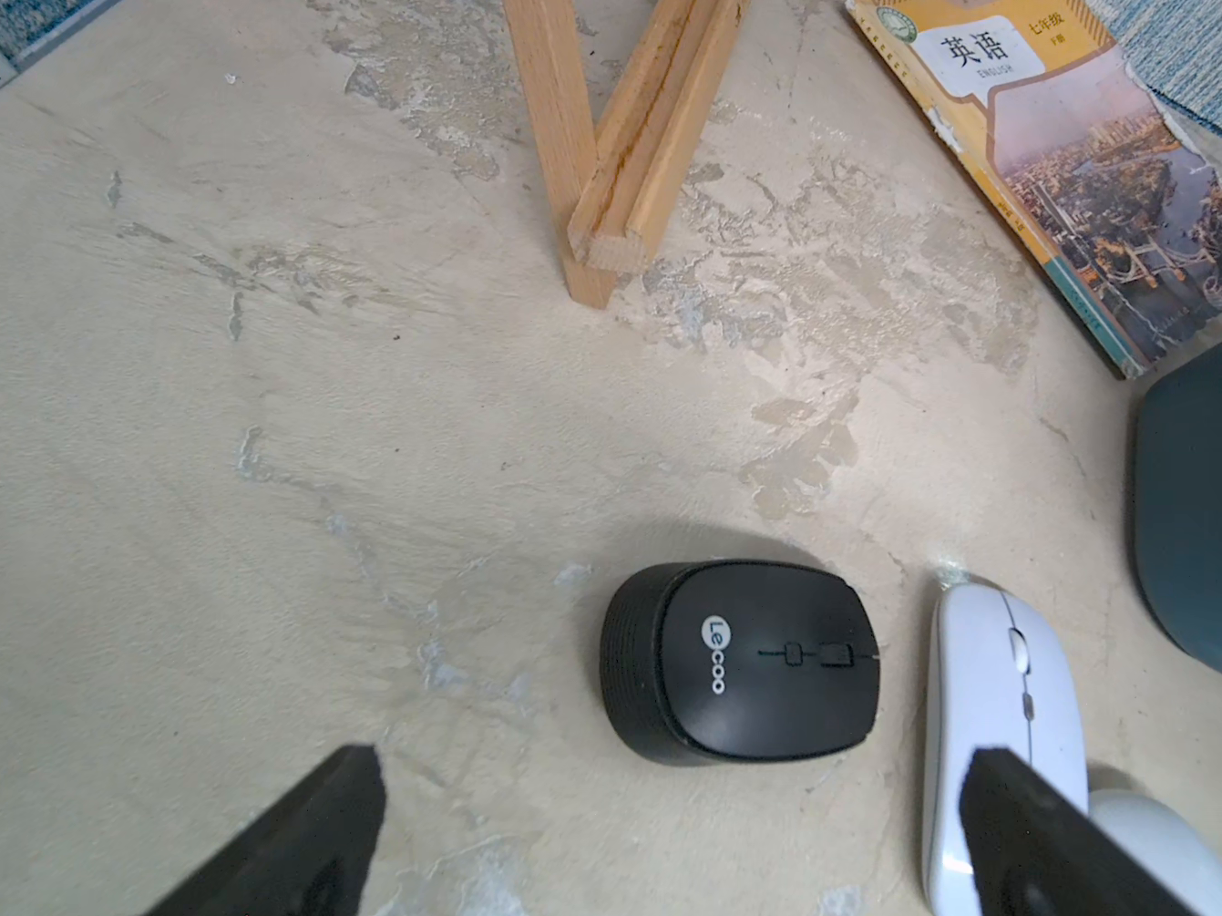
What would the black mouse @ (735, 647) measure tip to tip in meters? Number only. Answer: 0.092
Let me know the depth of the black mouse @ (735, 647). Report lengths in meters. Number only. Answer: 0.183
